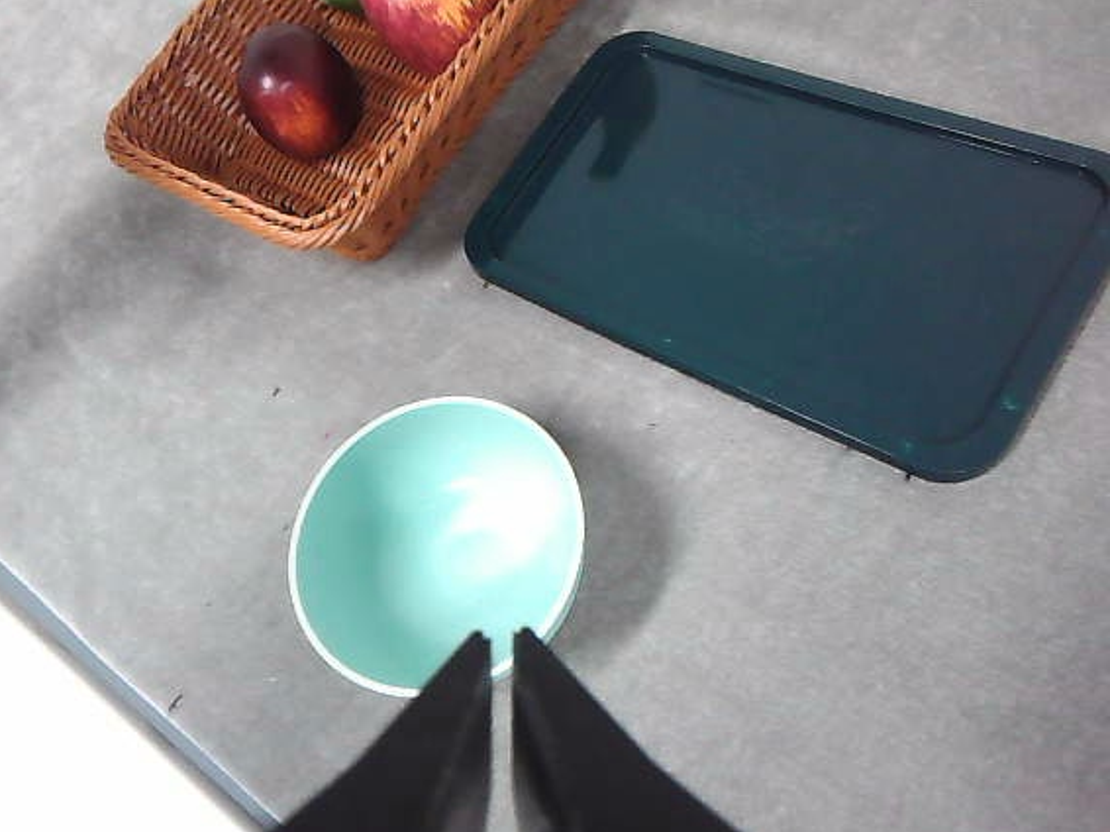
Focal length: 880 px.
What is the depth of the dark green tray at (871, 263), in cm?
41.7
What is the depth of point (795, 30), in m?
0.45
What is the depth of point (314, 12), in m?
0.55
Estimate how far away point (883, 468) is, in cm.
35.3
